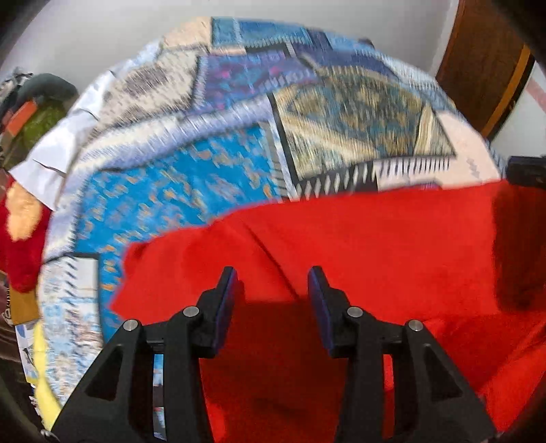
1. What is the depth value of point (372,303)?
122 mm, roughly.
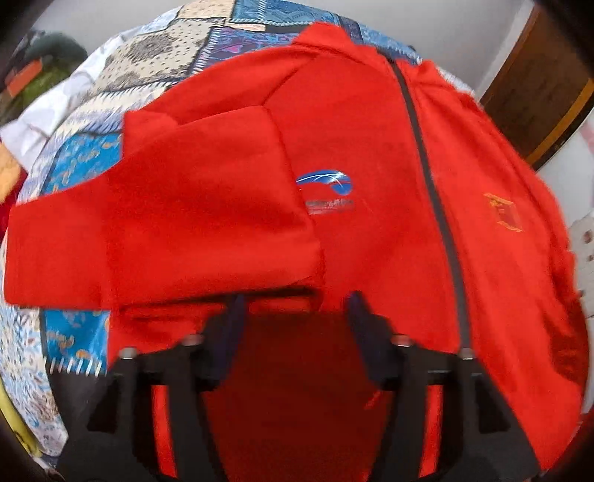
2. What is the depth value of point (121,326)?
135 mm, roughly.
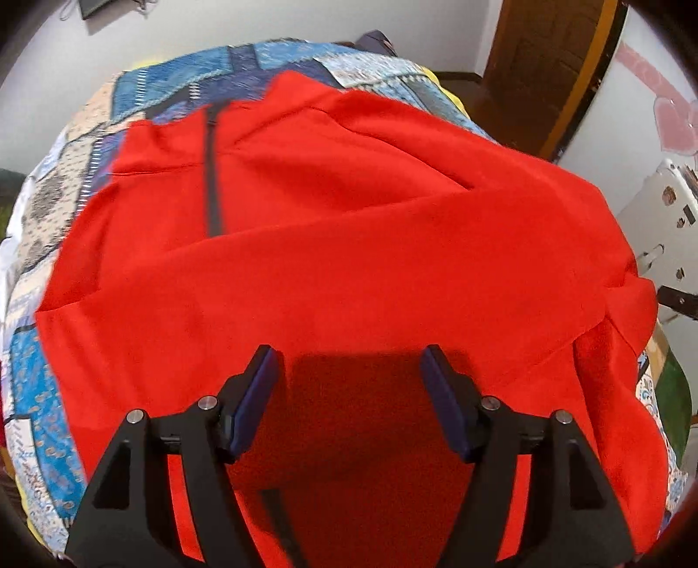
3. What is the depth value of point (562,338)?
124 mm, roughly.
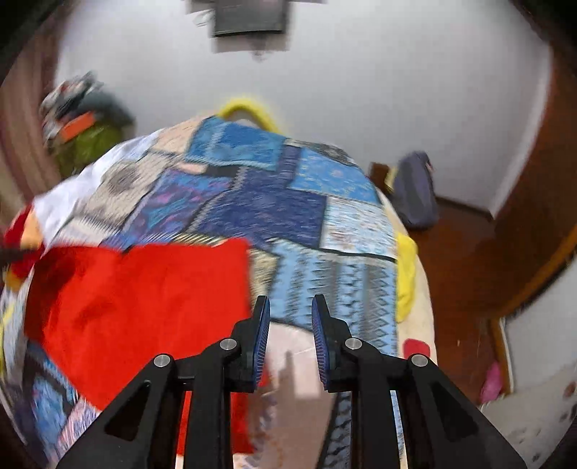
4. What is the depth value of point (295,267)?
306 mm, roughly.
